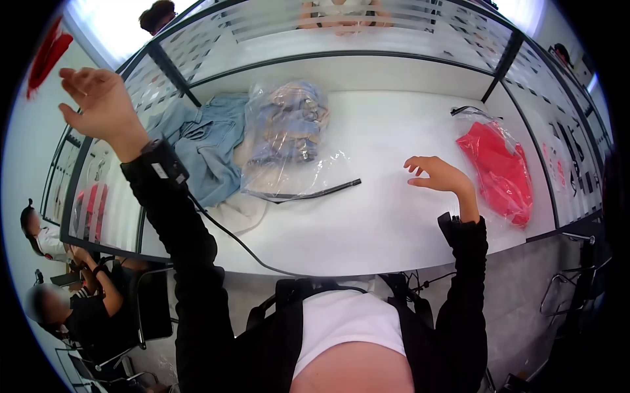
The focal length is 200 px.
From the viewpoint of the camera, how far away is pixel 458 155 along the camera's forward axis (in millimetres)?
411

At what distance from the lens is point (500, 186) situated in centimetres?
32.2

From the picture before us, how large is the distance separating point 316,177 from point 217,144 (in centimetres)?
23.8

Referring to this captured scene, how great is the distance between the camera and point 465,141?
0.403m

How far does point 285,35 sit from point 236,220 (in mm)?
690

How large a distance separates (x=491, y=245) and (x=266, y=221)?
50.4cm

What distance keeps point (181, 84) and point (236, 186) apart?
1.255ft

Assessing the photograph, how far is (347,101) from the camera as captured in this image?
0.490 m

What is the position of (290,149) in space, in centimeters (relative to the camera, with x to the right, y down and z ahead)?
(-4.0, -9.3, 40.6)

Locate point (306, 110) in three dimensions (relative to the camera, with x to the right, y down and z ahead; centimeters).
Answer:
(-0.8, -18.7, 42.2)

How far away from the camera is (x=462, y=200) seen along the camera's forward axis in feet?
0.944

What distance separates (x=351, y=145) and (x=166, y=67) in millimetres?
567

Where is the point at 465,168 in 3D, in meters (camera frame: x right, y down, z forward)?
(0.385, -0.064, 0.387)

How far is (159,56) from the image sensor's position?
1.092 ft

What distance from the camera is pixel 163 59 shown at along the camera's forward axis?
1.155 feet

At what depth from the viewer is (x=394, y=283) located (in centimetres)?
53.2

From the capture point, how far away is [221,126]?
46.3 centimetres
